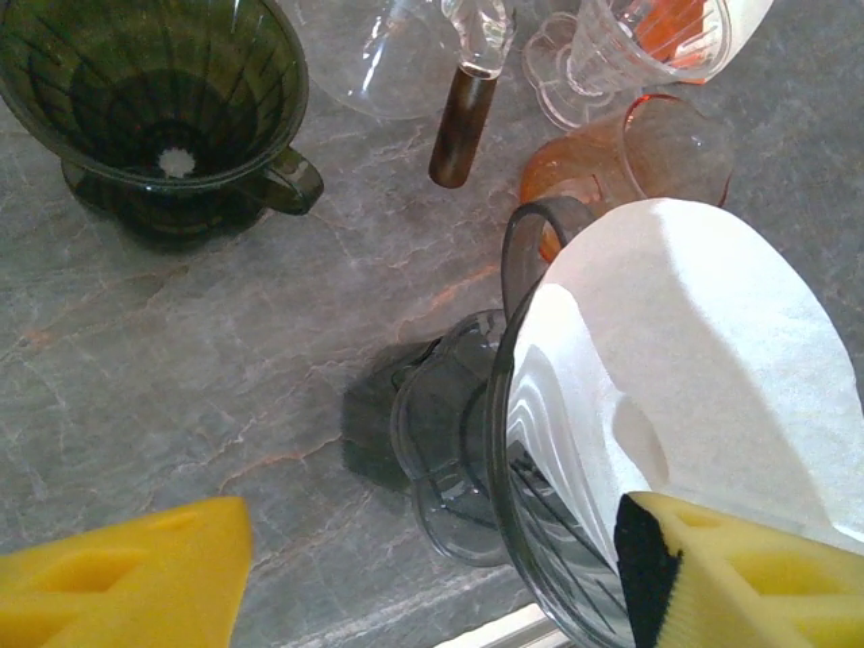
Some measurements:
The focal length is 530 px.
If the rule is 'grab the dark green dripper at x=149, y=95 unless it is farther from the camera than the white paper coffee filter at x=702, y=365', should the dark green dripper at x=149, y=95 be grabbed?
[A] no
[B] yes
Answer: [A]
A gripper starting at the camera moves straight at a fixed speed. Which of the white paper coffee filter at x=702, y=365 or the dark green dripper at x=149, y=95 takes less time to reach?
[A] the white paper coffee filter
[B] the dark green dripper
Answer: [A]
If the gripper were directly over the white paper coffee filter at x=702, y=365 but should be over the dark green dripper at x=149, y=95, which way should it shift to correct the error, left or right?
[A] right
[B] left
Answer: [B]
Would a coin placed midway between the white paper coffee filter at x=702, y=365 and the dark green dripper at x=149, y=95 be on the left of the dark green dripper at x=149, y=95 in the photo?
[A] no
[B] yes
Answer: [A]
